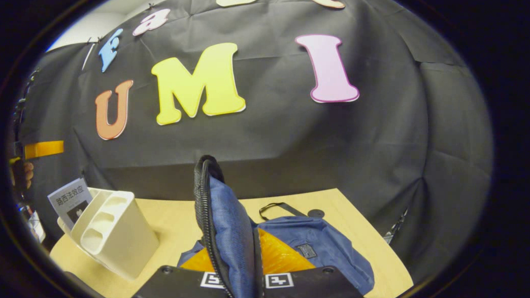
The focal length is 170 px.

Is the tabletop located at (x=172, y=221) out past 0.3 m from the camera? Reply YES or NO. YES
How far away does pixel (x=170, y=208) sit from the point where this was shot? Roughly 0.523 m
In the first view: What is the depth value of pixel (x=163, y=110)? Roughly 0.516 m
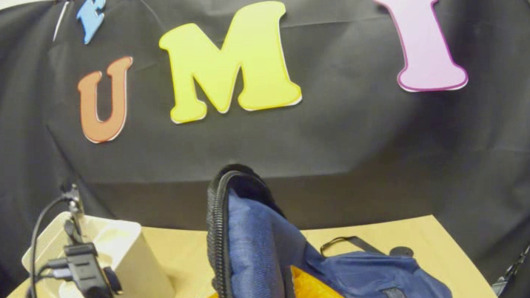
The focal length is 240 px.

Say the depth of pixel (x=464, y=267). Roughly 0.293 m
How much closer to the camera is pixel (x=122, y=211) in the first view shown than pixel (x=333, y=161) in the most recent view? 0.294 m
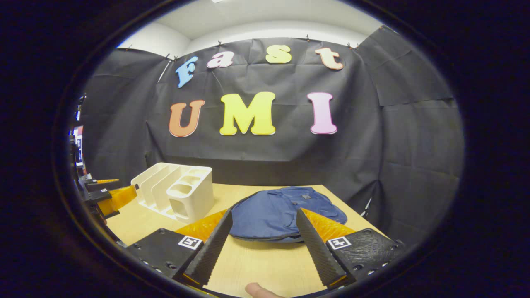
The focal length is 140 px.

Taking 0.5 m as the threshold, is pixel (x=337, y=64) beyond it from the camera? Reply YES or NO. YES
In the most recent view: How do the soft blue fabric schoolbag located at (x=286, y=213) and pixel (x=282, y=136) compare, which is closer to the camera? The soft blue fabric schoolbag located at (x=286, y=213)
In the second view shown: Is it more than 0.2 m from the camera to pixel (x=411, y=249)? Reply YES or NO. YES
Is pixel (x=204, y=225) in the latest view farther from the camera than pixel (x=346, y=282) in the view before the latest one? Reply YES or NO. NO
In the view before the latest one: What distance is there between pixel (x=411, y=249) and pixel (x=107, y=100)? Roughly 1.004 m
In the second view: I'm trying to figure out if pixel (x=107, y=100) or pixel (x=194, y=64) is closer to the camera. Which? Pixel (x=194, y=64)
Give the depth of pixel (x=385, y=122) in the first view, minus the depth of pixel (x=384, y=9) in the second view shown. 0.087 m
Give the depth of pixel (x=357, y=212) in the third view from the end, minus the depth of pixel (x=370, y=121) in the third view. -0.240 m
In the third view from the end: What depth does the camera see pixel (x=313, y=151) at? Roughly 0.545 m
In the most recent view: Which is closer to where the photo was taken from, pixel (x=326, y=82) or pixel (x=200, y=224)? Pixel (x=200, y=224)
